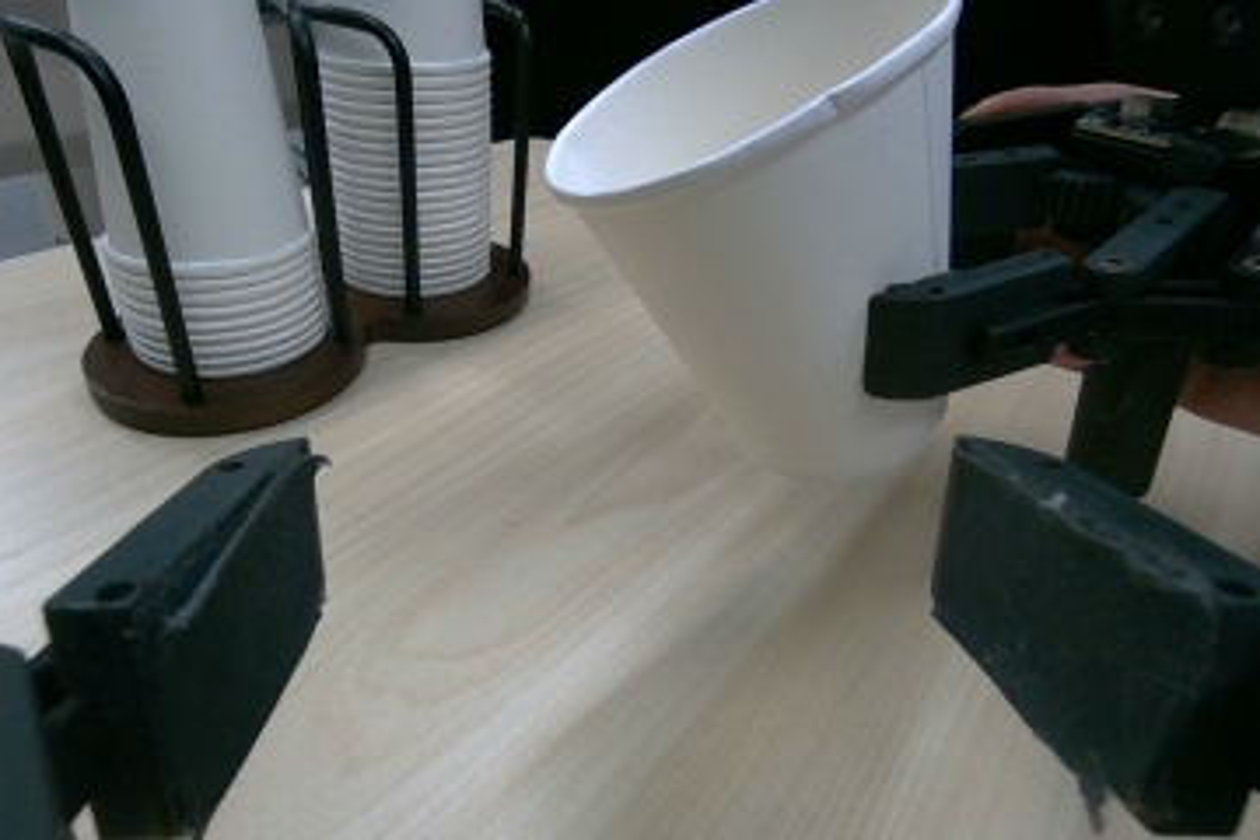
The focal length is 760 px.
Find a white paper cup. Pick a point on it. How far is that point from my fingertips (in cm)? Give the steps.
Where the fingertips would meet: pixel (635, 471), depth ≈ 11.4 cm
White paper cup: pixel (747, 166), depth ≈ 12.6 cm
Forward = object depth - fingertip depth = 12.6 - 11.4 = 1.2 cm
Right of the fingertips ≈ 2.0 cm
Down from the fingertips ≈ -5.0 cm
Distance = √(forward² + right² + down²) = √(1.2² + 2.0² + (-5.0)²) = 5.5 cm
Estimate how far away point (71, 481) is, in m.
0.25
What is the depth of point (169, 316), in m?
0.25
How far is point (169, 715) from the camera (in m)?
0.06
